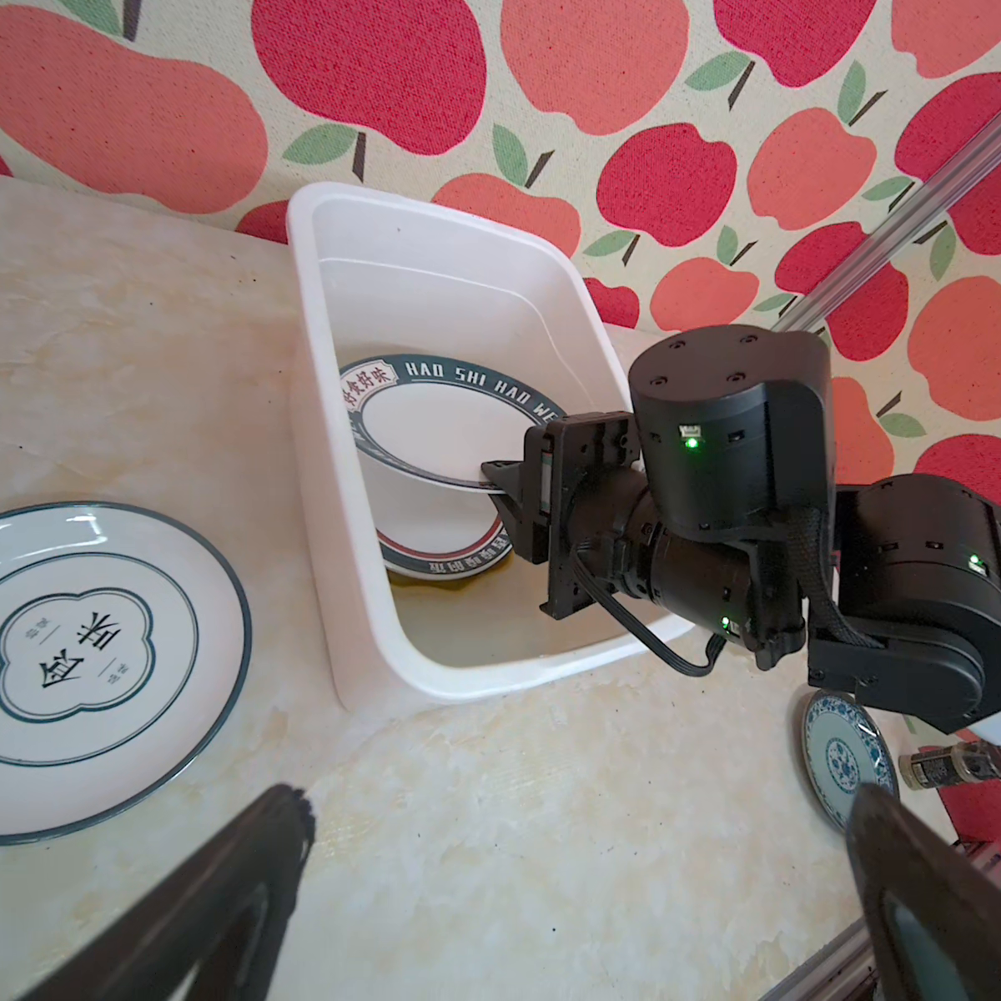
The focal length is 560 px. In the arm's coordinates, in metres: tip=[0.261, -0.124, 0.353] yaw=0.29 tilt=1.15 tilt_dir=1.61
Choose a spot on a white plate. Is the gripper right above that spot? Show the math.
White plate: pixel (33, 672)
Where the gripper would land: (290, 893)
Offset right in the image ≈ -0.164 m
Offset up in the image ≈ 0.097 m
Image right, in the arm's axes = (cos(yaw), sin(yaw)) = (cos(0.29), sin(0.29)) = (0.958, 0.286)
Image up, in the arm's axes = (-sin(yaw), cos(yaw)) = (-0.286, 0.958)
Move = offset right * image right + offset up * image up = -0.164 * (0.958, 0.286) + 0.097 * (-0.286, 0.958) = (-0.185, 0.046) m
New position = tip + move = (0.261, -0.124) + (-0.185, 0.046) = (0.076, -0.078) m
Distance to move = sqrt((-0.185)^2 + 0.046^2) = 0.191 m
Lined up (within 0.02 m)? 0.191 >= 0.02, so no
